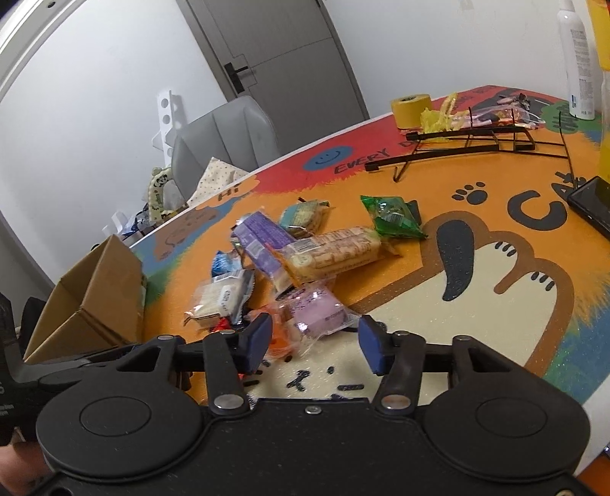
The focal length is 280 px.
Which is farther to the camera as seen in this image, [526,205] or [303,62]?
[303,62]

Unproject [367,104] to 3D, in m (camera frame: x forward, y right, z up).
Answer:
(1.822, 0.383, 1.044)

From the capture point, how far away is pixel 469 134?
360 millimetres

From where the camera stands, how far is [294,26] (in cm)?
148.3

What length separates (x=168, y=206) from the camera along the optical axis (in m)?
1.714

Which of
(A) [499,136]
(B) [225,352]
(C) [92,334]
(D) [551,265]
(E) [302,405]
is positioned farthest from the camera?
(A) [499,136]

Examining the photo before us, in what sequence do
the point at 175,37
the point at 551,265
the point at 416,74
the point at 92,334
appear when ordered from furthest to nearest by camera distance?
the point at 175,37, the point at 416,74, the point at 92,334, the point at 551,265

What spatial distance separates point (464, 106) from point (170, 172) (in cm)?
159.9

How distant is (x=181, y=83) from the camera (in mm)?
1549

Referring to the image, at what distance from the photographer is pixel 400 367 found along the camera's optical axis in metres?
0.073

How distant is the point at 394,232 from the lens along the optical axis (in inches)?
9.86

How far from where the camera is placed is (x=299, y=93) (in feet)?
5.802

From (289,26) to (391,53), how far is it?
2.848 ft

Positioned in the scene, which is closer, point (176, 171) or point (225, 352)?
point (225, 352)

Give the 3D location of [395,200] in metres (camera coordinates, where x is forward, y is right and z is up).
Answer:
(0.259, 0.077, 0.048)

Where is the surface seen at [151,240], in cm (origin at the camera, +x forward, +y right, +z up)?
(57.2, -36.4, 2.4)

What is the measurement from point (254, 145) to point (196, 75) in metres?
1.079

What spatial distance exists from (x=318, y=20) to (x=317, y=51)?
241 mm

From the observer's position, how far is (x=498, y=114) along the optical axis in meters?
0.366

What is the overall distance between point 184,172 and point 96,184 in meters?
1.394

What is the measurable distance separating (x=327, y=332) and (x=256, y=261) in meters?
0.112

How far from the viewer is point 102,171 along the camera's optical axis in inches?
67.22

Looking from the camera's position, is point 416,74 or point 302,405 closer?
point 302,405
